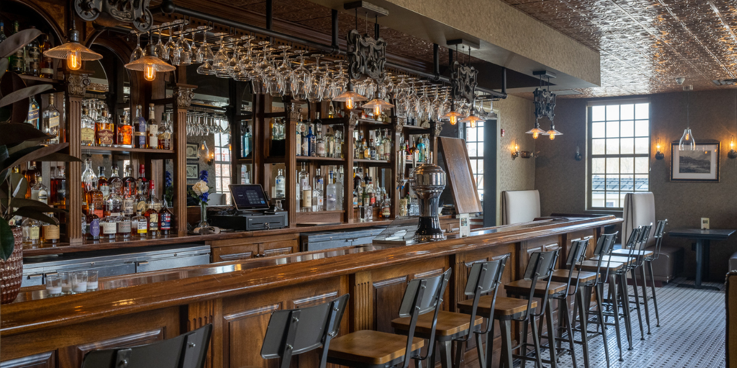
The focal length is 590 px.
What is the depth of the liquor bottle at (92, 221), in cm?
409.8
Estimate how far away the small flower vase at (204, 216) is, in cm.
491.4
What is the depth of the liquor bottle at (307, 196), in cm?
598.4
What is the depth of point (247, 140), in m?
5.691
